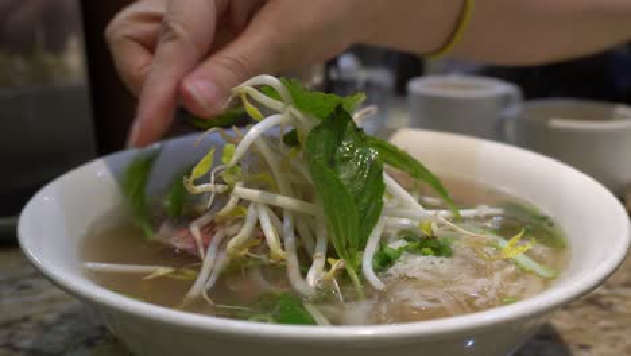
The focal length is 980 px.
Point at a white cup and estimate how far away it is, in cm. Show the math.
Location: (463, 104)
Opposite edges: (407, 100), (518, 108)
Apparent span = √((518 − 407)² + (108 − 100)²) = 111 px
Physical span ≈ 7.6 cm
Depth = focal length × physical span / apparent span = 980 × 7.6 / 111 = 67.1 cm
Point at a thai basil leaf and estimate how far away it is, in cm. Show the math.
Location: (345, 181)
Opposite edges: (337, 107), (355, 262)
Apparent span = √((355 − 337)² + (262 − 107)²) = 156 px
Physical span ≈ 5.8 cm
Depth = focal length × physical span / apparent span = 980 × 5.8 / 156 = 36.4 cm
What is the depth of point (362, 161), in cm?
36.5
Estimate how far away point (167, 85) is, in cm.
41.1
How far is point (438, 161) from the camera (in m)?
0.490
